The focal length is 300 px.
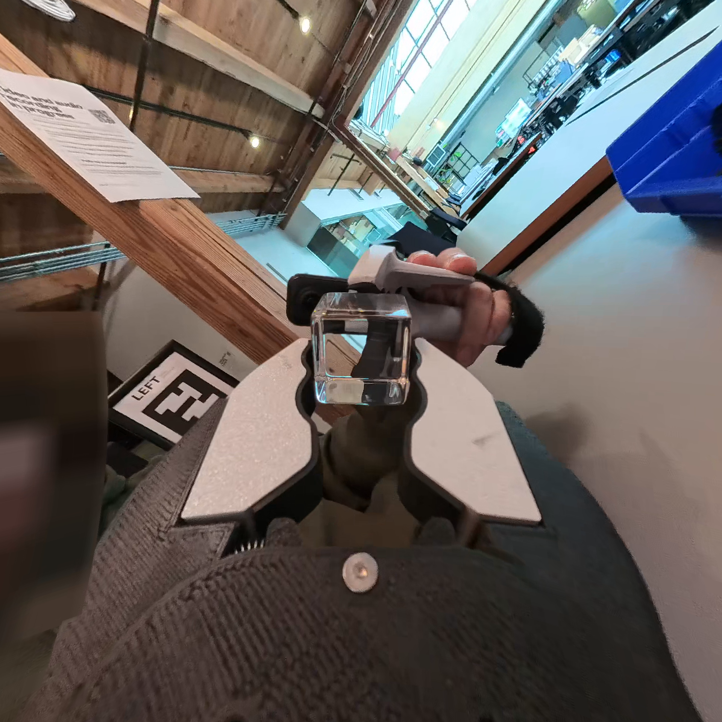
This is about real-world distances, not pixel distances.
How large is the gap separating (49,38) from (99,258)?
1526 mm

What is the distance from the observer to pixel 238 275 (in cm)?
82.1

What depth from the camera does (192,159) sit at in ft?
11.72

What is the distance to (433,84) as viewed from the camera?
481.3 centimetres

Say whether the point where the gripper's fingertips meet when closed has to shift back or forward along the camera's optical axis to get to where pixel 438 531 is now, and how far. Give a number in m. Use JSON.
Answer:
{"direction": "back", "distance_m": 0.086}

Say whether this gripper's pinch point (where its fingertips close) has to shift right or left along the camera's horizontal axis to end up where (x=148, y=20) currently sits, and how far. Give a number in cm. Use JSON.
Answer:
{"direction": "left", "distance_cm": 132.0}

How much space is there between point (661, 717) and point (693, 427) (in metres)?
0.20

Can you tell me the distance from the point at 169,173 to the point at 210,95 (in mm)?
3289

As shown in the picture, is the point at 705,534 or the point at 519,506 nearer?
the point at 519,506

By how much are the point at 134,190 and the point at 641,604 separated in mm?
1060

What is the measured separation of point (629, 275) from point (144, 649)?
430 mm

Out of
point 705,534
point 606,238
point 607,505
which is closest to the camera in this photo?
point 705,534

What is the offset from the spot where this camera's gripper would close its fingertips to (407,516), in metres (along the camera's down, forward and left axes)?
(0.141, 0.115, -0.040)

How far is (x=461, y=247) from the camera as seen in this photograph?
3.963ft

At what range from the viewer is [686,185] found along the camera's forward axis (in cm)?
24.7

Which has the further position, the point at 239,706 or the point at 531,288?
the point at 531,288

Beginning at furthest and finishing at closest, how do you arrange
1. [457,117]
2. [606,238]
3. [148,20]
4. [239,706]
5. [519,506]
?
1. [457,117]
2. [148,20]
3. [606,238]
4. [519,506]
5. [239,706]

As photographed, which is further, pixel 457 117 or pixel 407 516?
pixel 457 117

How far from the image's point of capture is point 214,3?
254.7cm

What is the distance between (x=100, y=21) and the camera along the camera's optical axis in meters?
2.05

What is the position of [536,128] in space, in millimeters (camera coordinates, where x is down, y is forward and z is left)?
(-3085, 4011, -2328)

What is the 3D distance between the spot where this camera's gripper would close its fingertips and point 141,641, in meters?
0.12

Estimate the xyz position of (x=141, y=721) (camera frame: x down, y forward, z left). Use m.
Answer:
(0.044, 0.037, 0.027)

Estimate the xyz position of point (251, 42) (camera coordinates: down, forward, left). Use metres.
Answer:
(-3.232, 3.075, 1.113)

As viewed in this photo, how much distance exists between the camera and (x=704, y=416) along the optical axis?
17.2 cm

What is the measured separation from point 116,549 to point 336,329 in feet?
0.28

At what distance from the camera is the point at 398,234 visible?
1325mm
